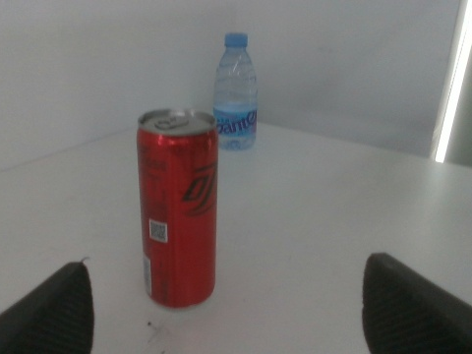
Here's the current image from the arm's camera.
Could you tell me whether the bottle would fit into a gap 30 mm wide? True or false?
False.
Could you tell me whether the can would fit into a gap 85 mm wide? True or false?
True.
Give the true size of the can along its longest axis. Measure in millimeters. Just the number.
149
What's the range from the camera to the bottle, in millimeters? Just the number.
613
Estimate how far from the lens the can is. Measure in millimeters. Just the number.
275
